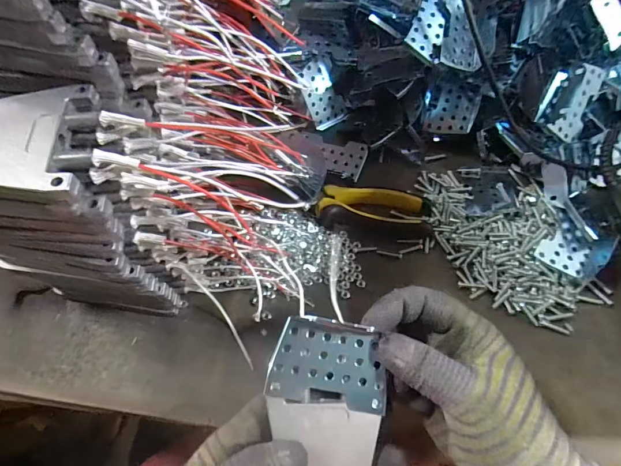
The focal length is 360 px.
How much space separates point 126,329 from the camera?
28.9 centimetres

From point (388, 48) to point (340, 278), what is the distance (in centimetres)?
21.5

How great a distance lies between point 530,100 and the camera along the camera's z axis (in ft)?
1.11

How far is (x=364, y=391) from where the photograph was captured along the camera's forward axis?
0.686ft

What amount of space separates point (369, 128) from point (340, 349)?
0.25m

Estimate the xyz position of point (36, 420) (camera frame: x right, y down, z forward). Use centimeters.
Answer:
(-68.3, 46.6, 90.1)

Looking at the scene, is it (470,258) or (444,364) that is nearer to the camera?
(444,364)

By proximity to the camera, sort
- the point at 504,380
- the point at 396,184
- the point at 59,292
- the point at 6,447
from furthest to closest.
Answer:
the point at 6,447 → the point at 396,184 → the point at 59,292 → the point at 504,380

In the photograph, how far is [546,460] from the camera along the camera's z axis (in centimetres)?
18.0

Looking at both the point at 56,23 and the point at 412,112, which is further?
the point at 412,112

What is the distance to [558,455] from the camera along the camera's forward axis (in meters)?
0.18

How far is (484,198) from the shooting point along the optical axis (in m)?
0.34

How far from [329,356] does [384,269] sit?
0.13 metres

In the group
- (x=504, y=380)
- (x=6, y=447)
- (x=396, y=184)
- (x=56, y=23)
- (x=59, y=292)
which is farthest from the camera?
(x=6, y=447)

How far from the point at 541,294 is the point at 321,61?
0.29 metres

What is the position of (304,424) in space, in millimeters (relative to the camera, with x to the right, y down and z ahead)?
(-3, 106, 201)

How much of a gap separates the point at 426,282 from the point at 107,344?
266mm

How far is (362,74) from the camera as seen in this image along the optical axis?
355 millimetres

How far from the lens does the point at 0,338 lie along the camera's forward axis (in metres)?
0.28

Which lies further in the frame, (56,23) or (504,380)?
(504,380)

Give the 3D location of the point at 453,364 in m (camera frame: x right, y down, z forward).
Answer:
(0.078, 0.072, 0.199)

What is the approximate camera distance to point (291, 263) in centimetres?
31.1

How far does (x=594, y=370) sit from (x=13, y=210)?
394mm
